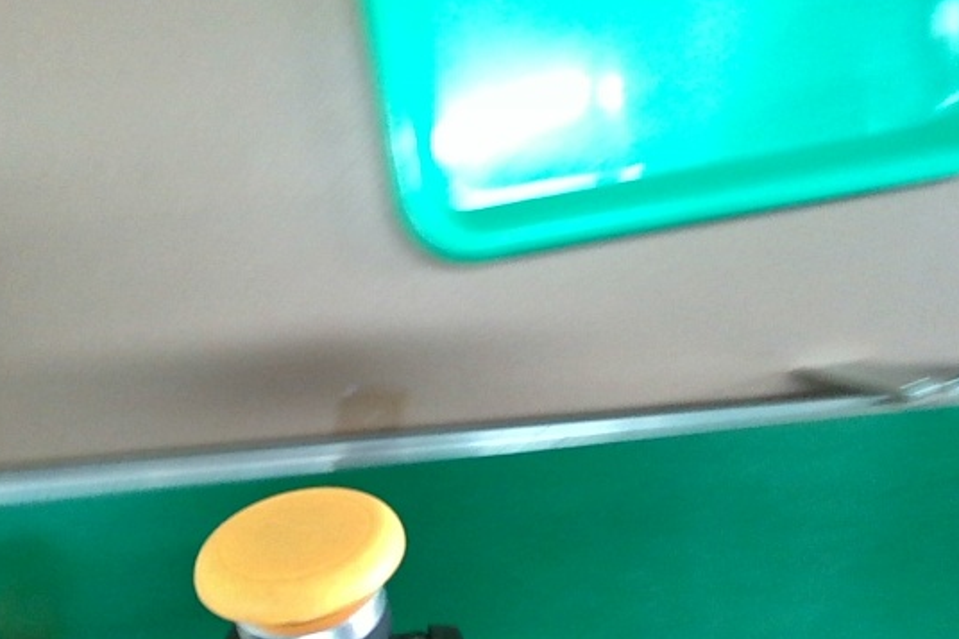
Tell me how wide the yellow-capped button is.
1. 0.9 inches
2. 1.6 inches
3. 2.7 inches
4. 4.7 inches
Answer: 2
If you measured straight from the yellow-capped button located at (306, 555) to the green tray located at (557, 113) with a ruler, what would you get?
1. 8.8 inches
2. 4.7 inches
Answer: 1
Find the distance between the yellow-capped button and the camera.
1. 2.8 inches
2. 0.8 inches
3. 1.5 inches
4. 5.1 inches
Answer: 4
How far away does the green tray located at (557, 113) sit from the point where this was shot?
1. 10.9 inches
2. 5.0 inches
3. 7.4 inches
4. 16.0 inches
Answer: 1
